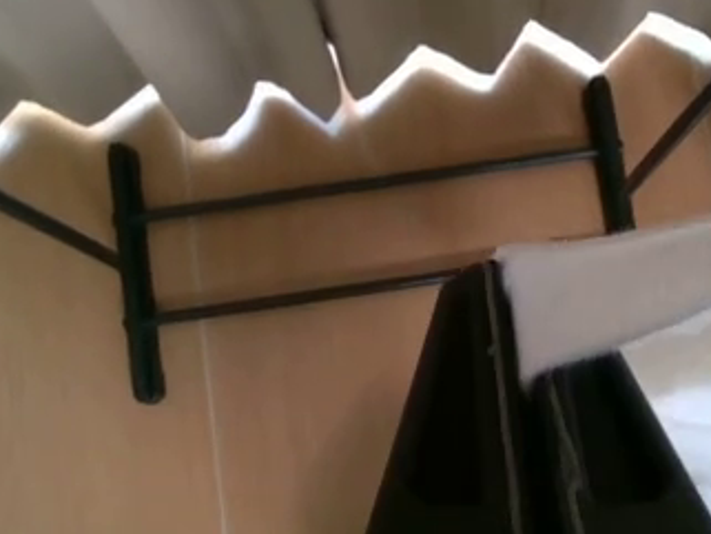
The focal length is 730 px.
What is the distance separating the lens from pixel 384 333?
3.664 ft

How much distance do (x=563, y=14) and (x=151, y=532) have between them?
3.154 ft

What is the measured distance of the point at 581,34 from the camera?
102.7 centimetres

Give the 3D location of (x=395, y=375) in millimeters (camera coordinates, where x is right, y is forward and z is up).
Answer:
(63, 1098, -167)

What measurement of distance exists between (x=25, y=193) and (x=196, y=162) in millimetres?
275

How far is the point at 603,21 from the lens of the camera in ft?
3.35

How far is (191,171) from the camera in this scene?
3.946ft

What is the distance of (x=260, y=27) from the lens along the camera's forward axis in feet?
3.24

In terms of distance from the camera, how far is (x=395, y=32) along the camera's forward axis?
1.03 m

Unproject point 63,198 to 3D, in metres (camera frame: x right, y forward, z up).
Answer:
(-0.459, 1.226, 0.106)

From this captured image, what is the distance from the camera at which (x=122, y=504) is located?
1112 mm

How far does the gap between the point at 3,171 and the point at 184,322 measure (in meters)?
0.39

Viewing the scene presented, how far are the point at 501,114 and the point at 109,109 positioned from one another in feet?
1.99

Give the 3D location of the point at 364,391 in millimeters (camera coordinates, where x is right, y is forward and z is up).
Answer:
(15, 1102, -191)

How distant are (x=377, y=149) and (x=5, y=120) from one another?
597 millimetres

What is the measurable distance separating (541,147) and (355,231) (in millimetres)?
329

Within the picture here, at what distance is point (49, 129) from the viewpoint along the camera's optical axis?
124.7cm

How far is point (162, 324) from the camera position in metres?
1.16
